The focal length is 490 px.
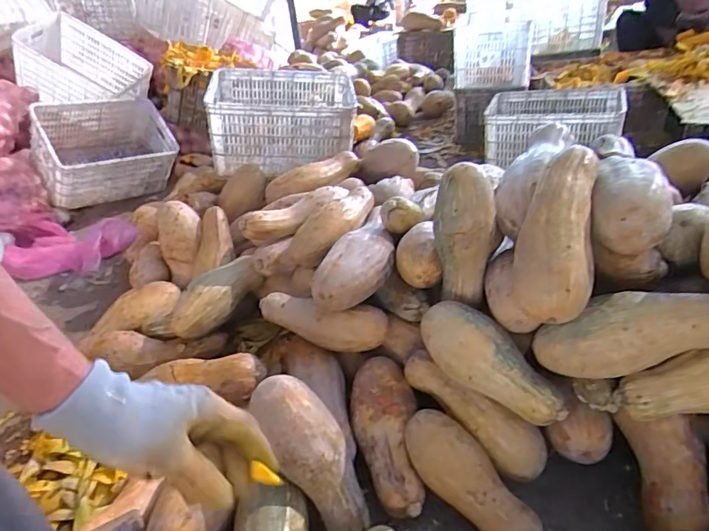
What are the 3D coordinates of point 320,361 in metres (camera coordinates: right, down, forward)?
(-0.075, 0.214, 1.090)

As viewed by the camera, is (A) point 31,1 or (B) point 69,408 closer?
(B) point 69,408

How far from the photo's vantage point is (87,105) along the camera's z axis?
6.673 ft

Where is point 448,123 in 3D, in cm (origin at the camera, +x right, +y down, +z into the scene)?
(52.4, -79.3, 273.0)

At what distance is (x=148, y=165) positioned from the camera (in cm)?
211.0

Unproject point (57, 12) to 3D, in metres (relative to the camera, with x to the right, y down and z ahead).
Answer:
(-1.308, -1.112, 2.154)

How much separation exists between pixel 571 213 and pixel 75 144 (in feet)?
7.006

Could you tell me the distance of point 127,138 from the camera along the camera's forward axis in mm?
2212

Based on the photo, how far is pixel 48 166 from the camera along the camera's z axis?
6.343 ft

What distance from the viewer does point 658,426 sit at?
0.819 meters

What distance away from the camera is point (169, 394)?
0.359 metres

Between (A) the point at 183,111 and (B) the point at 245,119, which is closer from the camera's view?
(B) the point at 245,119

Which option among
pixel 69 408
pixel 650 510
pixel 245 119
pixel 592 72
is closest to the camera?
pixel 69 408

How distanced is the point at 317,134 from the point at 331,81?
0.301m

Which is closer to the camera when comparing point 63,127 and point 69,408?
point 69,408

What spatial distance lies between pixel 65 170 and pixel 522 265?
1779mm

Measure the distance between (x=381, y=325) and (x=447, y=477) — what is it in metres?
0.346

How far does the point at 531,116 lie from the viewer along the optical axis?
1976 mm

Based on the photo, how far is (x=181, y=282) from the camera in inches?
57.99

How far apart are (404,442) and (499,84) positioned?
75.20 inches

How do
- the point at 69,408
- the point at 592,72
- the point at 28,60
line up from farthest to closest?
the point at 592,72, the point at 28,60, the point at 69,408

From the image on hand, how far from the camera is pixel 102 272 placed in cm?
173.3

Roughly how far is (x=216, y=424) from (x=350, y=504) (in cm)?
54.5
